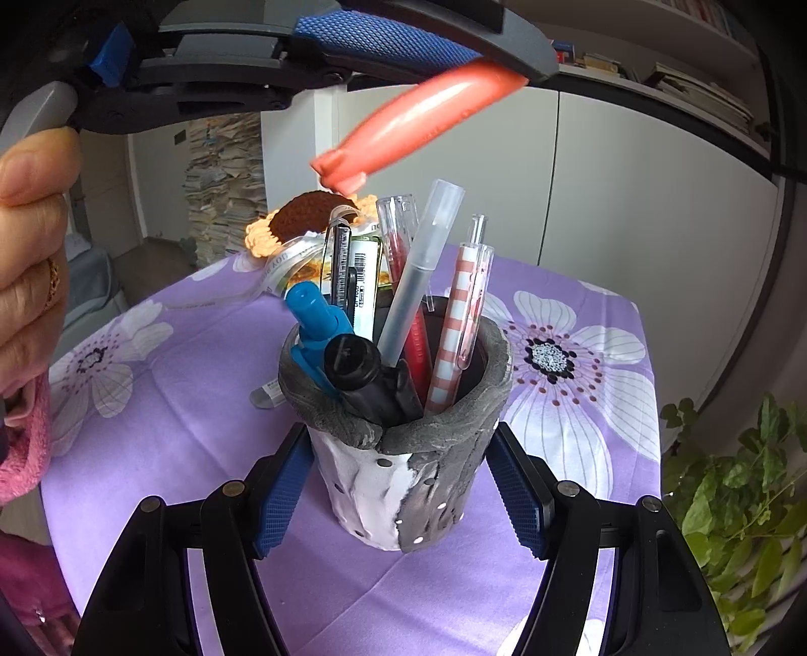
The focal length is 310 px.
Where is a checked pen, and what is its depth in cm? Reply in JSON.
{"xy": [456, 328], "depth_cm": 8.8}
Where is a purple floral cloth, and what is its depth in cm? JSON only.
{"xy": [151, 429], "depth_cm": 16.7}
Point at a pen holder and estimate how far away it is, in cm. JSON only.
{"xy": [403, 429], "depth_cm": 7.1}
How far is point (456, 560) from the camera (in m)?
0.119
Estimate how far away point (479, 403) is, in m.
0.075
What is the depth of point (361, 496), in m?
0.090
